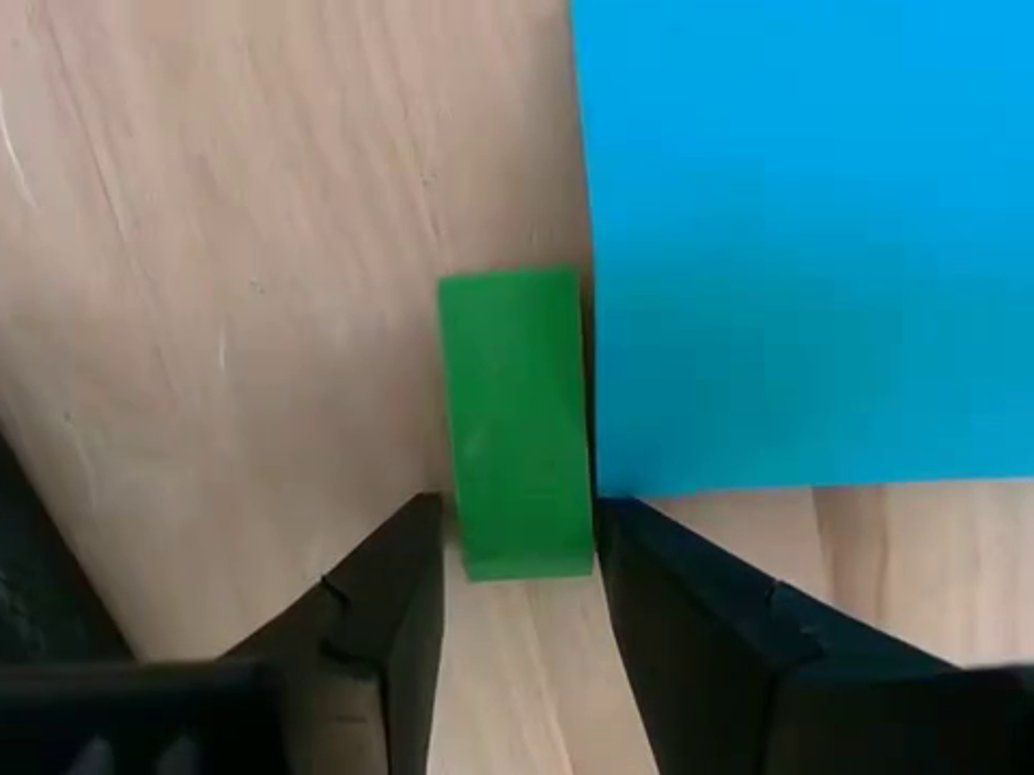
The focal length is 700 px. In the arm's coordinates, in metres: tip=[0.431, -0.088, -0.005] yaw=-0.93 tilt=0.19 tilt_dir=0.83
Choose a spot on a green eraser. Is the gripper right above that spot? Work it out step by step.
Green eraser: pixel (509, 311)
Spot straight below the gripper: (524, 515)
Error right in the picture: about -0.002 m
Error up in the picture: about 0.032 m
Picture right, in the arm's axes = (cos(yaw), sin(yaw)) = (cos(-0.93), sin(-0.93)) = (0.598, -0.802)
Picture up, in the arm's axes = (-sin(yaw), cos(yaw)) = (0.802, 0.598)
Move = error right * picture right + error up * picture up = -0.002 * (0.598, -0.802) + 0.032 * (0.802, 0.598) = (0.024, 0.021) m
New position = tip + move = (0.431, -0.088) + (0.024, 0.021) = (0.455, -0.067) m
Length of the move = sqrt(0.024^2 + 0.021^2) = 0.032 m
Lined up (within 0.02 m)? 0.032 >= 0.02, so no
